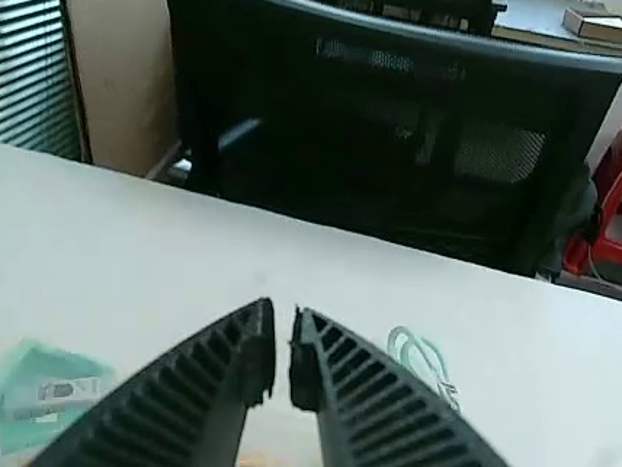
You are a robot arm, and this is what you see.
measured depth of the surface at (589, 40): 157.5 centimeters
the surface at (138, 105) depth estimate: 139.6 centimeters
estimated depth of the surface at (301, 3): 56.5 centimeters
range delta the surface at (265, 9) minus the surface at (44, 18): -57.8 centimeters
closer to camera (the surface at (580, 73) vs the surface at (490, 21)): the surface at (580, 73)
